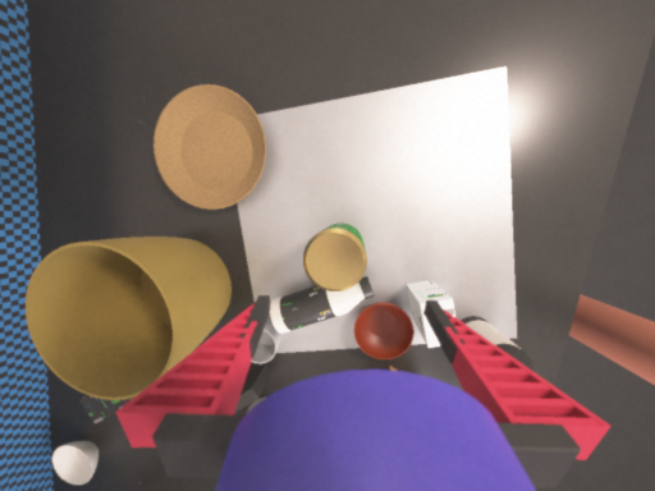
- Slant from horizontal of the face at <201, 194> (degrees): 35
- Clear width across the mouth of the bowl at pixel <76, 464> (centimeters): 7.8
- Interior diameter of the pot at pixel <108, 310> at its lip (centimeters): 17.3
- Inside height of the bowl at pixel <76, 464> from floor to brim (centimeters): 2.5
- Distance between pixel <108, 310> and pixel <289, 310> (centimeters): 26.8
